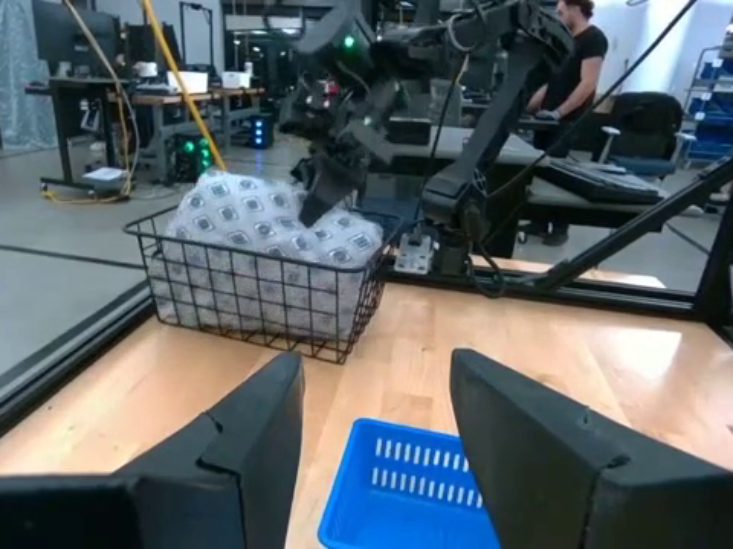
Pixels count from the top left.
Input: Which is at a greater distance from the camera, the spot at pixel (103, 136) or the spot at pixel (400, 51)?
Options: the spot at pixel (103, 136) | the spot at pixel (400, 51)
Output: the spot at pixel (103, 136)
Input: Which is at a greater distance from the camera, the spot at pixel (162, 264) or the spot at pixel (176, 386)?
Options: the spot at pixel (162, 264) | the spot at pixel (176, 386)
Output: the spot at pixel (162, 264)
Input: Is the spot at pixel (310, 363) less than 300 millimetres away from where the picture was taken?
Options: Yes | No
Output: No
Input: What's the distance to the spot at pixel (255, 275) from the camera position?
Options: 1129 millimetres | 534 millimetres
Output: 534 millimetres
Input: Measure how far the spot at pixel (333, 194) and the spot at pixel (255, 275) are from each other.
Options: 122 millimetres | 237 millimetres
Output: 122 millimetres
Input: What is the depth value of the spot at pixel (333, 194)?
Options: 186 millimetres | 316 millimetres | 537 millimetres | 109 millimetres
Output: 537 millimetres
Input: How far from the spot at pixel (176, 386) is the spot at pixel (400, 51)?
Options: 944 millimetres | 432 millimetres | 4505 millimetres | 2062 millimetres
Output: 432 millimetres
